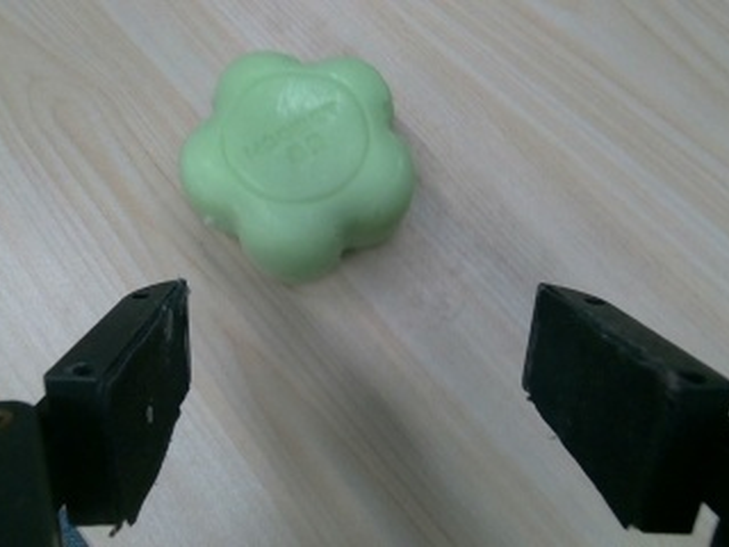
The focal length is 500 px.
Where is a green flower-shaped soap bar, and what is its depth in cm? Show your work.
Position in the image: (297, 167)
Endpoints: (195, 209), (390, 111)
Apparent span = √((390 − 195)² + (209 − 111)²) = 218 px
True span ≈ 6.0 cm
Distance = focal length × true span / apparent span = 500 × 6.0 / 218 = 13.8 cm
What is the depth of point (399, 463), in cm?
14.5
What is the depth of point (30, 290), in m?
0.159
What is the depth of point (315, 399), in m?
0.150
